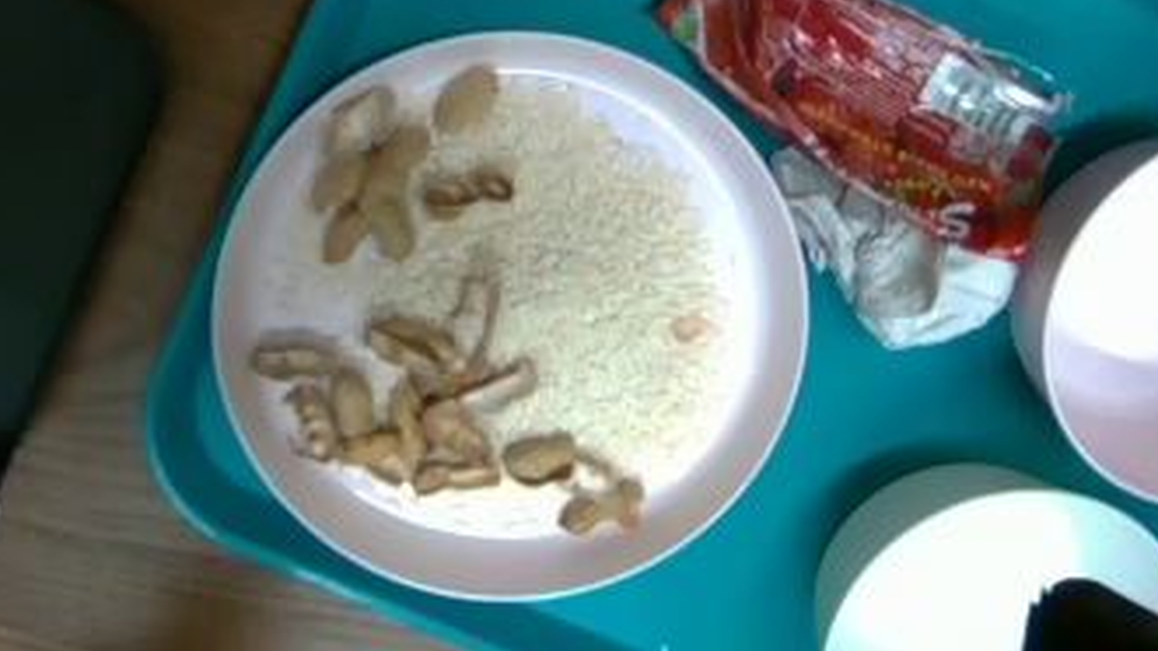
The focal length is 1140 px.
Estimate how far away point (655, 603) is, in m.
0.403
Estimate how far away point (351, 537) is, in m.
0.373
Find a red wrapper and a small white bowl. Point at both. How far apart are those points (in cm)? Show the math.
Red wrapper: pixel (876, 85), depth ~ 35.2 cm
Small white bowl: pixel (953, 551), depth ~ 37.6 cm
Gap in the image plane ~ 15.6 cm
Depth gap = 37.6 - 35.2 = 2.4 cm
Total distance = sqrt(gap in the image plane**2 + depth gap**2) = sqrt(15.6**2 + 2.4**2) = 15.8 cm
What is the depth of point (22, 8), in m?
0.349
